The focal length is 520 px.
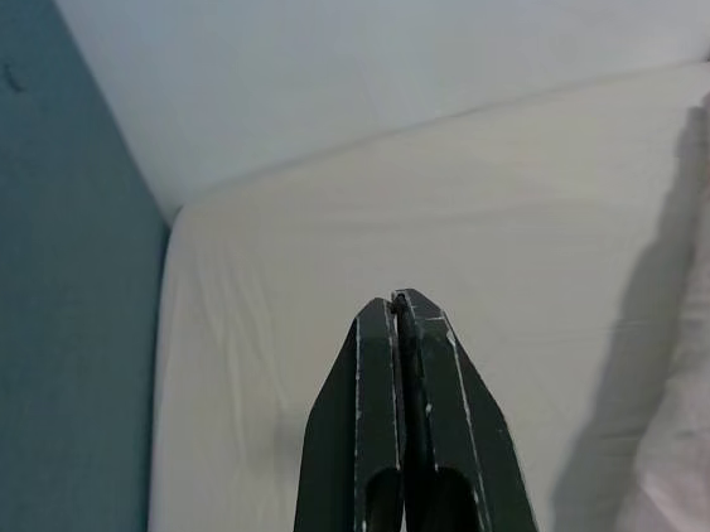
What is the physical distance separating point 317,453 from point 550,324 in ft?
1.764

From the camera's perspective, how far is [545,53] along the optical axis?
0.860 metres

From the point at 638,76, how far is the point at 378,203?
551 millimetres

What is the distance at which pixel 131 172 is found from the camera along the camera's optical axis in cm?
74.6

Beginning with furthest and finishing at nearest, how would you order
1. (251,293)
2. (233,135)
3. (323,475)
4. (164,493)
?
1. (233,135)
2. (251,293)
3. (164,493)
4. (323,475)

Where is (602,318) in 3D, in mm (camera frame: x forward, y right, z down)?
(552, 265, 56)

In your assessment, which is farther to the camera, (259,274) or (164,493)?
(259,274)

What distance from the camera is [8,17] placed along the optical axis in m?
0.482

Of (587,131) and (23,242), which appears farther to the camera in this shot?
(587,131)

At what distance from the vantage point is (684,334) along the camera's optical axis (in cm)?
42.6

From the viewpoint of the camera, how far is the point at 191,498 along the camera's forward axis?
503mm

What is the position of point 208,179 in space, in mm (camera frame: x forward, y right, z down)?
(867, -246, -145)

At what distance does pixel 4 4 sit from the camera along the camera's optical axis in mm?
483

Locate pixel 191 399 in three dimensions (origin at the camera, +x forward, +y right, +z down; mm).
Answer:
(587, -186, 151)

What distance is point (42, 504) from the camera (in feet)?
1.169

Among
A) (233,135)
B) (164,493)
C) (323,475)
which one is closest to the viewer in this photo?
(323,475)

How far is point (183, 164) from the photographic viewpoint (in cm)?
84.1

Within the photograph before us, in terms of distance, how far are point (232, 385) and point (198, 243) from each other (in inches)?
10.80

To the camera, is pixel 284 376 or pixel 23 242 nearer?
pixel 23 242

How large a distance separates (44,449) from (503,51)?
32.23 inches

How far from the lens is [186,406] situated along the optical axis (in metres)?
0.580

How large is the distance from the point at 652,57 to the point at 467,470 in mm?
1071

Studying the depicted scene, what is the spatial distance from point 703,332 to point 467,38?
58.7cm
